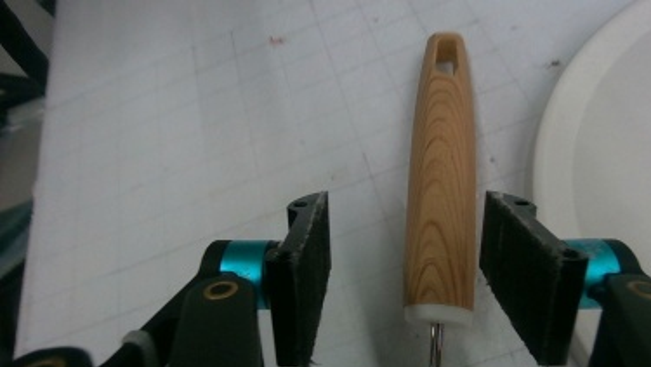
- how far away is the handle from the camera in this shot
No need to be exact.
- about 5 inches
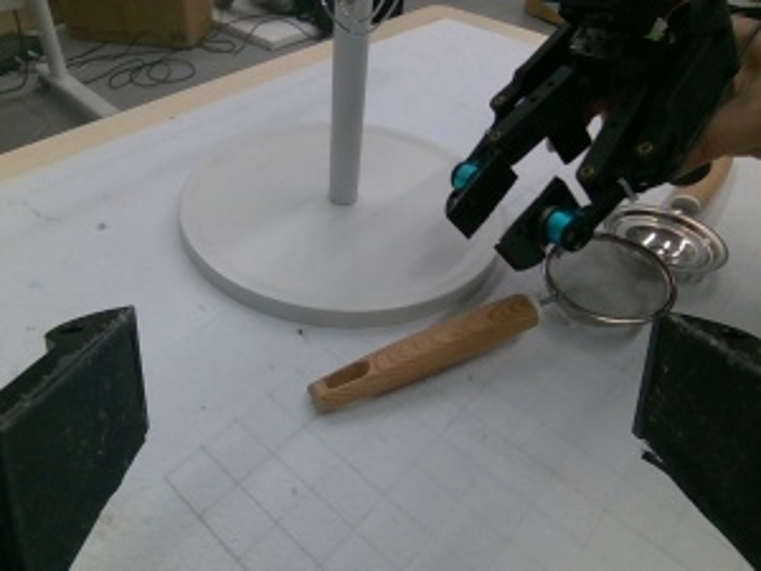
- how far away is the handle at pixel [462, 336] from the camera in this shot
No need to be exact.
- about 10 inches
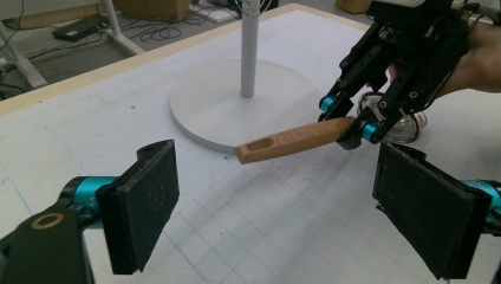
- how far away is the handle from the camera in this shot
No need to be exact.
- about 8 inches
